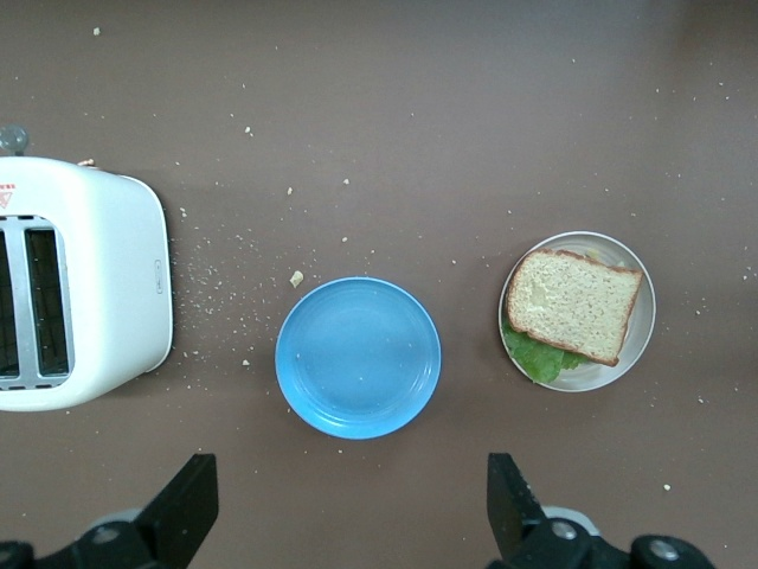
If I stand where the camera is, which way do I move my hand to go from the white toaster to the lettuce leaf, right or left?
[A] right
[B] left
A

If a sheet were pulled sideways across the picture so it covered the lettuce leaf before the white toaster, which side would it come from, left or right?
[A] right
[B] left
A

